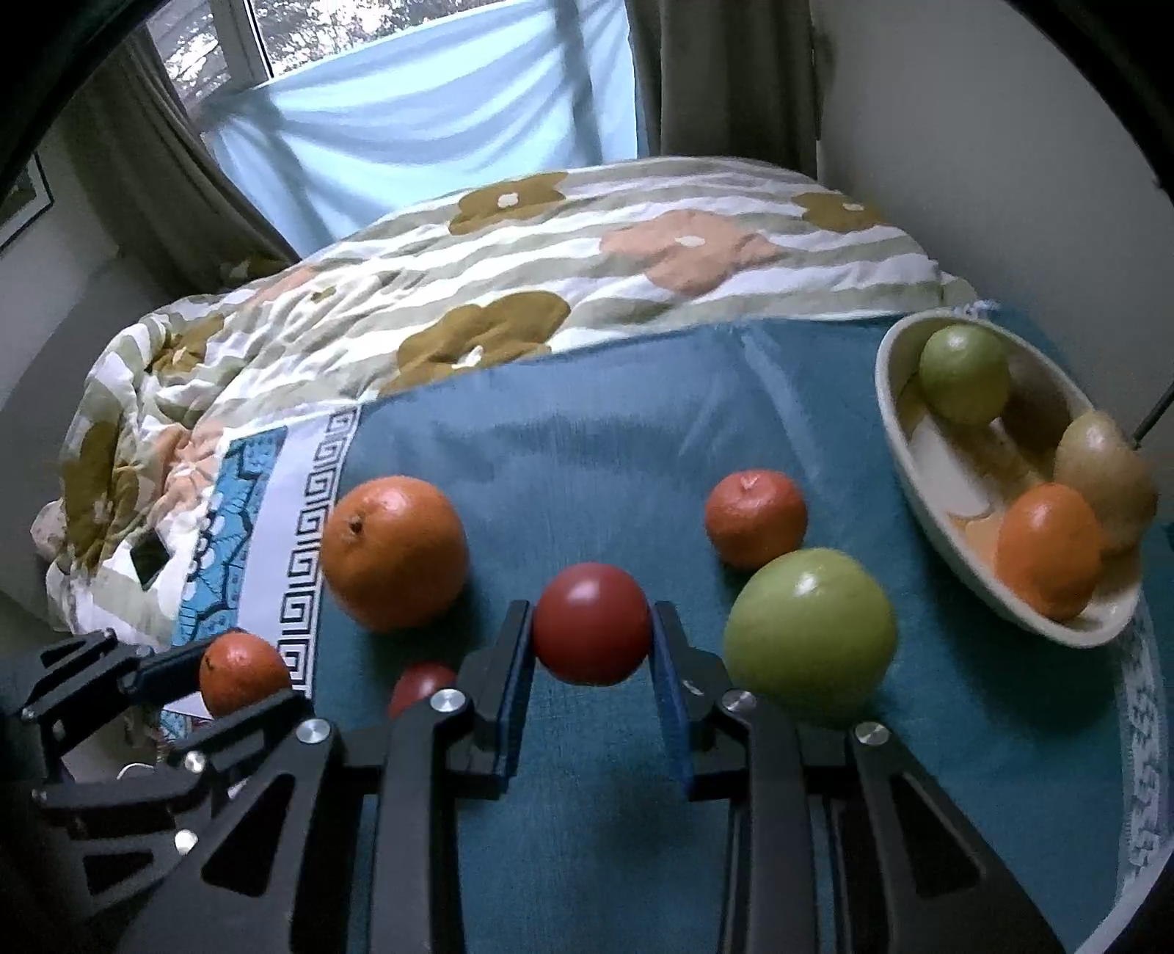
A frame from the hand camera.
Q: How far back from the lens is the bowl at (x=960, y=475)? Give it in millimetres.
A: about 162 millimetres
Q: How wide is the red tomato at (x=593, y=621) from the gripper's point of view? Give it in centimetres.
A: about 2.9 centimetres
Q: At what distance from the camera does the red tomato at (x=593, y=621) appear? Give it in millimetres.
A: about 103 millimetres
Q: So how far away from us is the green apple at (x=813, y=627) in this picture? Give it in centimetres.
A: about 10.5 centimetres
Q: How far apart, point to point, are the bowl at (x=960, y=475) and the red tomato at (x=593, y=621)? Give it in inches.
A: about 7.6 inches
